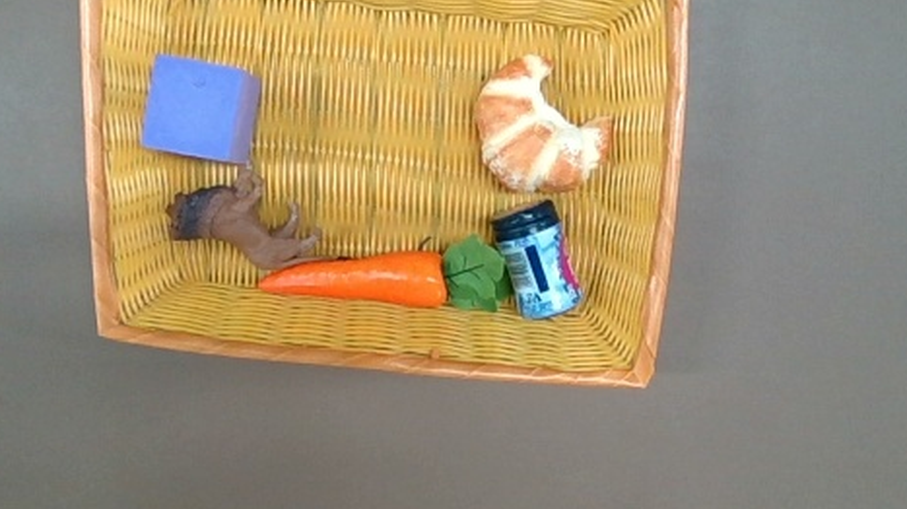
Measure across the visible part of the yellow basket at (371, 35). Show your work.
Real span ≈ 39.1 cm
Opposite edges: (87, 130), (677, 174)
Span in pixels = √((677 − 87)² + (174 − 130)²) = 592 px
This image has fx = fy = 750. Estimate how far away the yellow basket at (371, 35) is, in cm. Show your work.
Depth = focal length × real span / span in pixels = 750 × 39.1 / 592 = 49.5 cm
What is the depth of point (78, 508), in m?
0.61
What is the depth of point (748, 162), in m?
0.56
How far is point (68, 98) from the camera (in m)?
0.56
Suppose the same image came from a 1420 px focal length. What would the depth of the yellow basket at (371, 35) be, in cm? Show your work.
Depth = focal length × real span / span in pixels = 1420 × 39.1 / 592 = 93.8 cm
